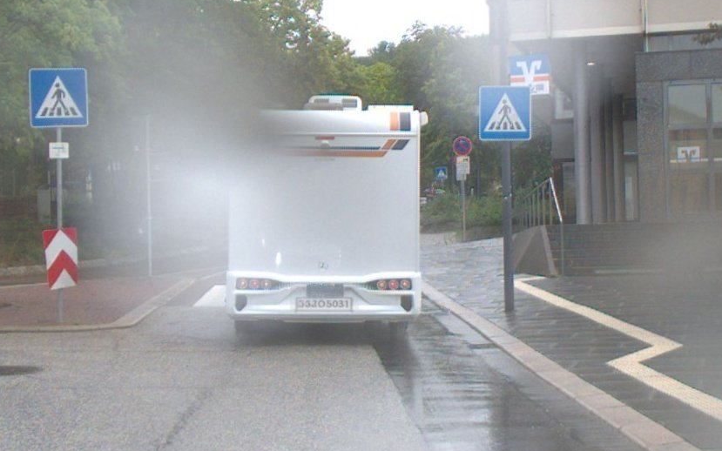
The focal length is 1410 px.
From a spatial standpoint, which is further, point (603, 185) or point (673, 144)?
point (603, 185)

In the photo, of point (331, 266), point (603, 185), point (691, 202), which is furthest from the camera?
point (603, 185)

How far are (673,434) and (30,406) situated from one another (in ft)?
16.8

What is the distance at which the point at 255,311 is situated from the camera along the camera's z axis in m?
15.8

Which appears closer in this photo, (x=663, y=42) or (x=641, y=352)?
(x=641, y=352)

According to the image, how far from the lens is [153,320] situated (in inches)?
766

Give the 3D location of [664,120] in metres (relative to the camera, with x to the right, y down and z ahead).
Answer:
(7.13, -2.36, 32.93)

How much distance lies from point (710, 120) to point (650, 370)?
21.0m

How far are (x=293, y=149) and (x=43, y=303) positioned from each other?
804 cm

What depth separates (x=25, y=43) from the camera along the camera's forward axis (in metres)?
20.4

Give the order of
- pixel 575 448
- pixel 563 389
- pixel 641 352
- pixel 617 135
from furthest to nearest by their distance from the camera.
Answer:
1. pixel 617 135
2. pixel 641 352
3. pixel 563 389
4. pixel 575 448

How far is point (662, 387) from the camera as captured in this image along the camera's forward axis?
462 inches

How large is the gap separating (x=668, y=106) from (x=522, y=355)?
19102mm

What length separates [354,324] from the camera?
625 inches

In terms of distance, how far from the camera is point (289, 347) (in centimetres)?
1589

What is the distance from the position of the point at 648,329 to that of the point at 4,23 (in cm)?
1066

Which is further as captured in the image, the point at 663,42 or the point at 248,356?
the point at 663,42

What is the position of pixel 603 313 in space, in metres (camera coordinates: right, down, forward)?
(3.20, 1.11, 18.49)

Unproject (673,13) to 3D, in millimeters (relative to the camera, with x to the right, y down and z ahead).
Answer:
(8245, -5332, 36820)

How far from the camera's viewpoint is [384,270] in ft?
52.2

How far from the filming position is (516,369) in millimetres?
13777

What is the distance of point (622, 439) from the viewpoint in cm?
949

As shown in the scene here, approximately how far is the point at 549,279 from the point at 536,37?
530 inches
